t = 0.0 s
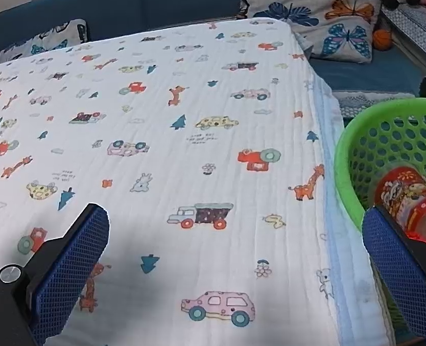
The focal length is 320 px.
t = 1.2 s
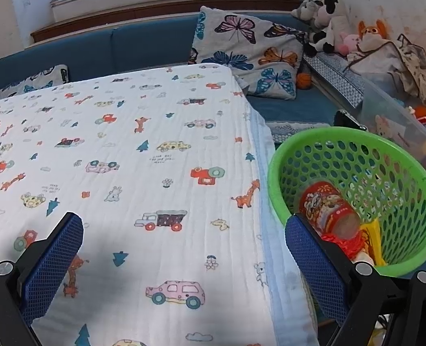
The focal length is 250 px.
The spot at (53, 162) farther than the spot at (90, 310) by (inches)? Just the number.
6.4

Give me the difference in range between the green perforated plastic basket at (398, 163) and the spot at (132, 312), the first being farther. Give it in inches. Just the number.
5.7

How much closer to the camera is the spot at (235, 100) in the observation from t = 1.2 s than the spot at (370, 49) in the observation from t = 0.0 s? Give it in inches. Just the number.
22.1

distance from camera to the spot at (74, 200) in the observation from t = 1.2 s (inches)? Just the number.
11.6

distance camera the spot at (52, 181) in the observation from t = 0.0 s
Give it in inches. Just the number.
13.5

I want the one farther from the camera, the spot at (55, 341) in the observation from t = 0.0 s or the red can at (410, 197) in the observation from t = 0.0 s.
red can at (410, 197) in the observation from t = 0.0 s

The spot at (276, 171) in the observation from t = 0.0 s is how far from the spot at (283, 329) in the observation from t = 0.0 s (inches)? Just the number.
6.1

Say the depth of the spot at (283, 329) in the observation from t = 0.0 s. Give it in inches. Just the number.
7.9

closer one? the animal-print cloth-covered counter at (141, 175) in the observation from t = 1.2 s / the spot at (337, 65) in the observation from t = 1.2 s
animal-print cloth-covered counter at (141, 175) in the observation from t = 1.2 s

